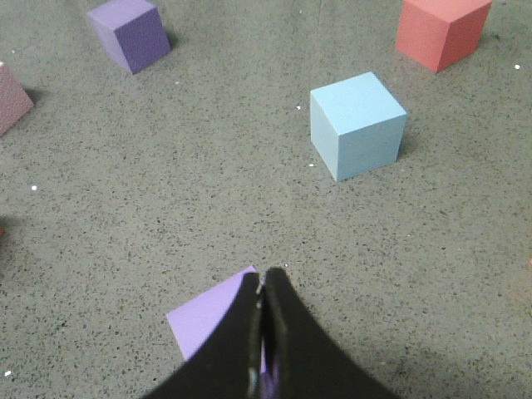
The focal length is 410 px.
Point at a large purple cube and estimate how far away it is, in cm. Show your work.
Position in the image: (128, 25)
Edge pixels: (104, 46), (160, 18)
Span in pixels = sqrt((160 - 104)^2 + (46 - 18)^2) = 63 px
Real span ≈ 7.6 cm
Distance from the camera = focal length * real span / span in pixels = 410 * 7.6 / 63 = 49.5 cm
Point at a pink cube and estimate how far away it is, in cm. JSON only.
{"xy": [440, 31], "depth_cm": 40.9}
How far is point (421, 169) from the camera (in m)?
0.37
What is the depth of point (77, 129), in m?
0.45
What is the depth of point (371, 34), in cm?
49.6
